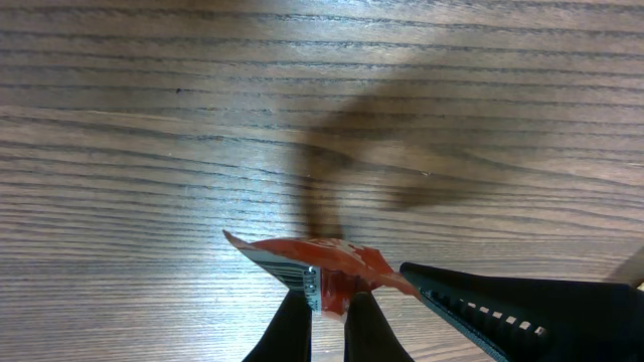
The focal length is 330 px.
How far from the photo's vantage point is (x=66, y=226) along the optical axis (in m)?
0.135

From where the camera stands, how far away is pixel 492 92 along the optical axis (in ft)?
0.453

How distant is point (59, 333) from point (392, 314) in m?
0.189

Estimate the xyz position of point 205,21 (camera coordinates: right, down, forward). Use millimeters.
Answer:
(-38, -52, 104)

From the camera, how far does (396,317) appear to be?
218 mm

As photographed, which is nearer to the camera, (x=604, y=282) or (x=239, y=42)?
(x=239, y=42)

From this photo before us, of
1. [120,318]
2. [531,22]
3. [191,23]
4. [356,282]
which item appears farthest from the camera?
[120,318]

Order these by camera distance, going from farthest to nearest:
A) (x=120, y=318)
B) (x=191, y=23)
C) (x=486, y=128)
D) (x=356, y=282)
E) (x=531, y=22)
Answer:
1. (x=120, y=318)
2. (x=486, y=128)
3. (x=531, y=22)
4. (x=191, y=23)
5. (x=356, y=282)

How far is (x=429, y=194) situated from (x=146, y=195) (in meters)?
0.129

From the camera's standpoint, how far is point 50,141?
115 millimetres

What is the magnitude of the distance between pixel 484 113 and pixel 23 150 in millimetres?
181

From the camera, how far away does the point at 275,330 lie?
66mm

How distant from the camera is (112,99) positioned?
0.112m

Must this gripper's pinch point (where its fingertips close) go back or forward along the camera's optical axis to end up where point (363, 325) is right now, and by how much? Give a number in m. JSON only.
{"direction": "back", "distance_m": 0.028}

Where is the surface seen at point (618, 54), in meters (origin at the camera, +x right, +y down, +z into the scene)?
(0.127, -0.055, 0.140)

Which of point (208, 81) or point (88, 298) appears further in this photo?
point (88, 298)

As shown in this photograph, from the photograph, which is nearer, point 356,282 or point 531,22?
point 356,282

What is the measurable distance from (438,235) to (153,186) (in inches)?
5.68

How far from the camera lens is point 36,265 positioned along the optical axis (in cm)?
14.3

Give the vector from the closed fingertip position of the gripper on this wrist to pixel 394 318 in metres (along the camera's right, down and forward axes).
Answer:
(0.049, 0.058, 0.123)

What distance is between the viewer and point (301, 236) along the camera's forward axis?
6.43 inches

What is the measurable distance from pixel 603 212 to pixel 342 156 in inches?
6.87

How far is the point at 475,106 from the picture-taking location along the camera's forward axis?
140 mm

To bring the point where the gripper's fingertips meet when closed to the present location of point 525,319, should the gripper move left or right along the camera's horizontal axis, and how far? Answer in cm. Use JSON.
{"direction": "right", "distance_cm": 7.0}

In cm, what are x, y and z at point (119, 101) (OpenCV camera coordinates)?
(-7.1, -2.8, 11.3)

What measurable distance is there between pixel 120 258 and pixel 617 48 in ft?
0.779

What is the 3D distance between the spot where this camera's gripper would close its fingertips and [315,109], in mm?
70
